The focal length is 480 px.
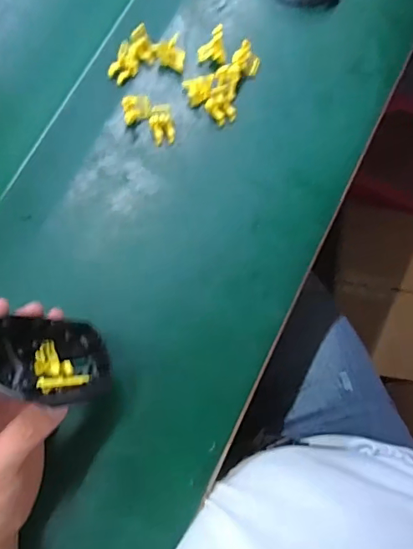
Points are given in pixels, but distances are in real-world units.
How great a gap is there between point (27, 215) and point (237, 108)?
244mm

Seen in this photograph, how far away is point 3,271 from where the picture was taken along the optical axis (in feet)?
1.49

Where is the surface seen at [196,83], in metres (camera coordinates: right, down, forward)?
(-0.012, -0.195, 0.500)

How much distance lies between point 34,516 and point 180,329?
20.3cm

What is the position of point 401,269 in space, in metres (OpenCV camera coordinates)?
(0.404, -0.008, 1.027)

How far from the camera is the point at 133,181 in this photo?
1.590 ft

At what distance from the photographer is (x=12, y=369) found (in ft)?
1.16

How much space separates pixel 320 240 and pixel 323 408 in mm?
208

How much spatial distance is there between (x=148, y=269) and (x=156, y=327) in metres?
0.06

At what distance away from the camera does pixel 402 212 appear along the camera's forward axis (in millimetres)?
1020

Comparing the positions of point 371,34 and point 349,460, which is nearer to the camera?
point 349,460

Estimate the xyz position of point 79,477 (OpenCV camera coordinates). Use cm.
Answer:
(-11.0, 17.6, 40.1)

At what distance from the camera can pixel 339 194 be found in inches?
19.31

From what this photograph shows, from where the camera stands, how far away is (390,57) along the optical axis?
1.764ft

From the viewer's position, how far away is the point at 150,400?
433mm

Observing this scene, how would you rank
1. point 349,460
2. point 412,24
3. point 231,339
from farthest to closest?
point 412,24
point 231,339
point 349,460

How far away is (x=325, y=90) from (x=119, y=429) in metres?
0.40

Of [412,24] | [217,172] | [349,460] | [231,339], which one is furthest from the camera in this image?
[412,24]

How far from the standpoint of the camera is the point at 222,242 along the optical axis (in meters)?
0.48

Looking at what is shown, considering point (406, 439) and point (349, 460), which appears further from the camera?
point (406, 439)

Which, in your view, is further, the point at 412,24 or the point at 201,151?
the point at 412,24

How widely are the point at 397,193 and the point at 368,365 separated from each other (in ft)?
1.71

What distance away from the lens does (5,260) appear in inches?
17.89
